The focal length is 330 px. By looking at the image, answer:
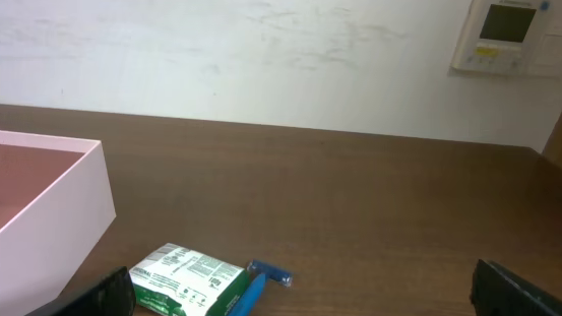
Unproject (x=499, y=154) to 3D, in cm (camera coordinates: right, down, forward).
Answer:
(42.3, -0.6, 62.0)

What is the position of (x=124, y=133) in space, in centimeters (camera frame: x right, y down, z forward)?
(-25.4, -4.0, 54.4)

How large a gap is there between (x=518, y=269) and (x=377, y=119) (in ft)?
1.150

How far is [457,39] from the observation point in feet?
1.823

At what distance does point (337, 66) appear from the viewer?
57.8 cm

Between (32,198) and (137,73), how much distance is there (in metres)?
0.293

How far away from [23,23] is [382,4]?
57.5 cm

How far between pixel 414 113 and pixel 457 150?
0.109m

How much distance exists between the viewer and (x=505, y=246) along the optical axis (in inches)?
14.96

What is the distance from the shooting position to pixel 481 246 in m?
0.378

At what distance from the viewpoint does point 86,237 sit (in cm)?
31.3

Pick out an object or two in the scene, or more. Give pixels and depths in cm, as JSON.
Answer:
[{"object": "green box", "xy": [188, 280], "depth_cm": 25.3}]

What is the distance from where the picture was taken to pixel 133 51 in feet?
1.839

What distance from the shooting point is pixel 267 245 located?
34.7cm

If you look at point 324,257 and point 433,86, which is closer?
point 324,257

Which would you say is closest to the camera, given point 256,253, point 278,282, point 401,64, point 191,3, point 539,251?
point 278,282

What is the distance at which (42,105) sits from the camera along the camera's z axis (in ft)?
1.977

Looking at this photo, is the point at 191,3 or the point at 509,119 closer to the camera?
the point at 191,3
